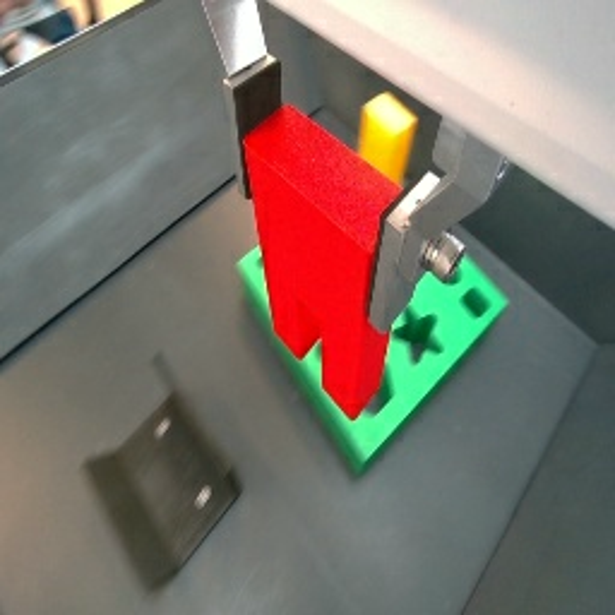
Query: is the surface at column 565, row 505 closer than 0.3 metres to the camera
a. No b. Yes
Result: a.
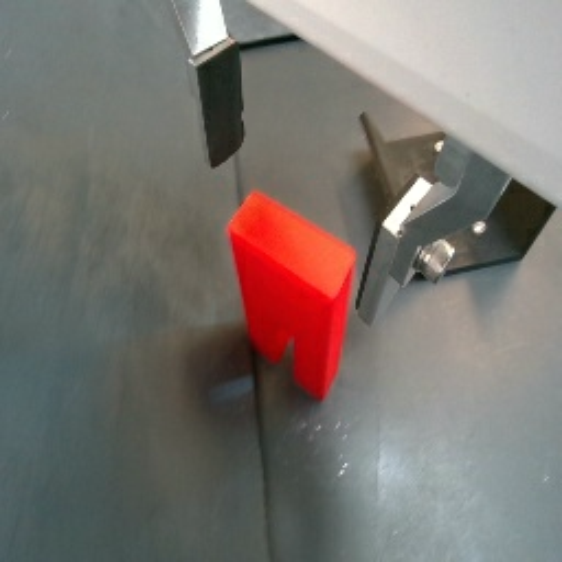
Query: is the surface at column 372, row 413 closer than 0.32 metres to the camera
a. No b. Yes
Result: b.
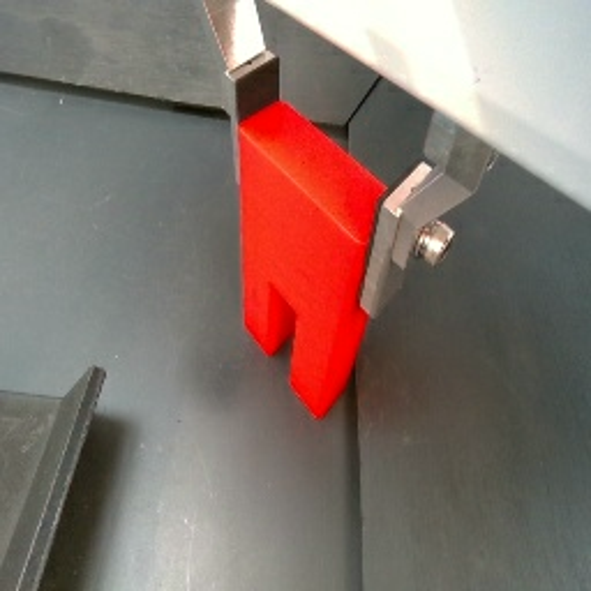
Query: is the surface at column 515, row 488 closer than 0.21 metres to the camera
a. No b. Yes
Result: b.
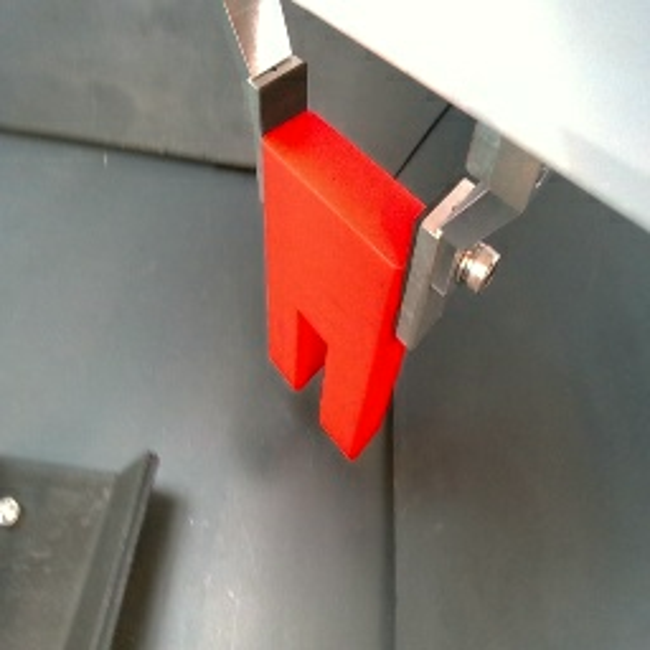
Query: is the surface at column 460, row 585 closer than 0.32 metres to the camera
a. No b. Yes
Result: b.
